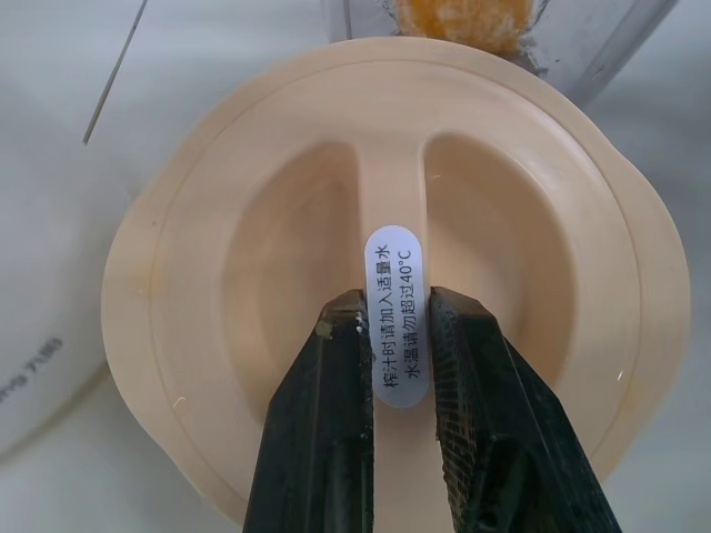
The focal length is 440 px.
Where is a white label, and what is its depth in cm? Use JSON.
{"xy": [393, 250], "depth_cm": 10.2}
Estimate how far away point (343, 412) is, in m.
0.06
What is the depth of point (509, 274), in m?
0.12
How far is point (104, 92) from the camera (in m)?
0.22
